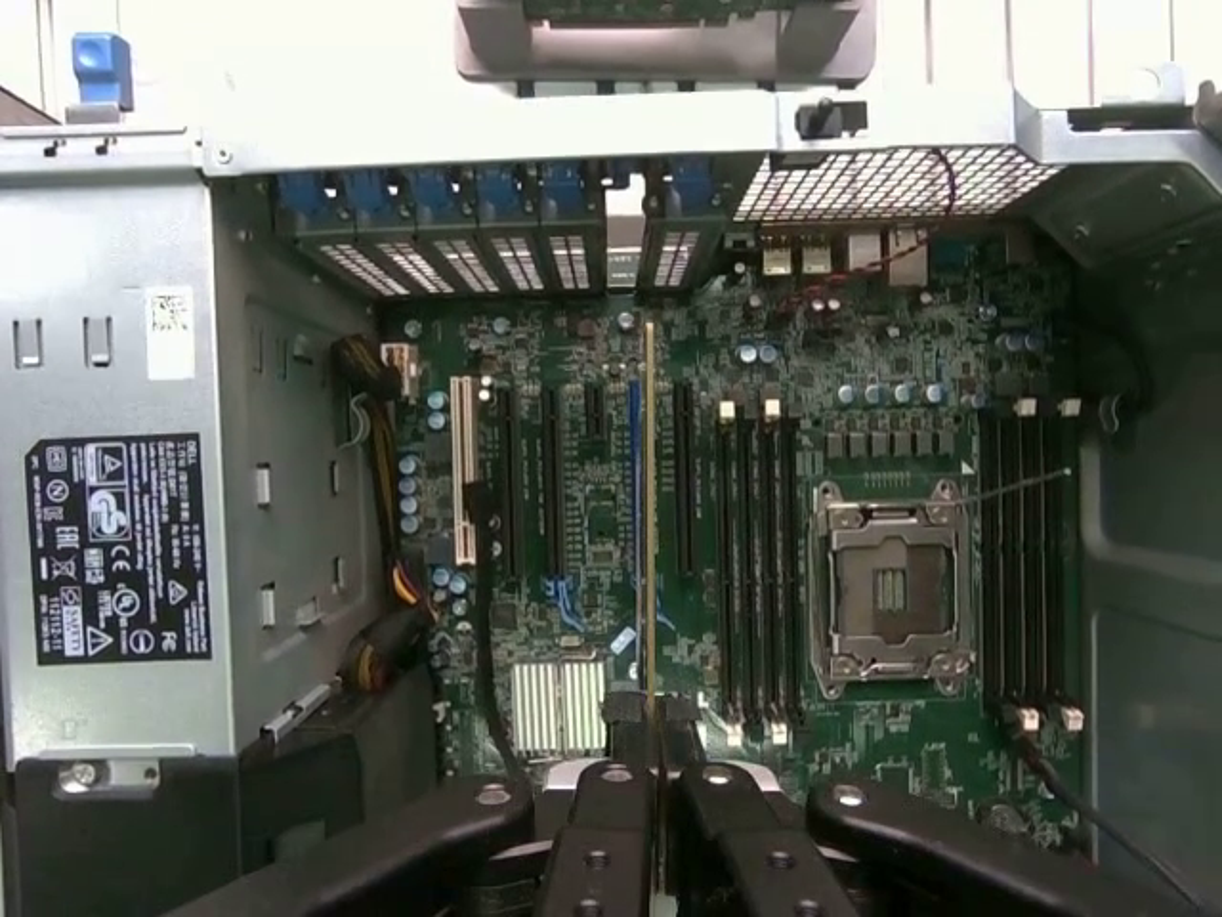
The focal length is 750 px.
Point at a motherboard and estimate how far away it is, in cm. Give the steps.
Position in the image: (863, 577)
Endpoints: (416, 550), (1073, 539)
Apparent size = sqrt((1073 - 416)^2 + (550 - 539)^2) = 657 px
Physical size ≈ 31.3 cm
Distance from the camera = focal length * physical size / apparent size = 750 * 31.3 / 657 = 35.7 cm
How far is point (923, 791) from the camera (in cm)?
36.0
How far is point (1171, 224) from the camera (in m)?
0.25
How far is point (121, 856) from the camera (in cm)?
21.3
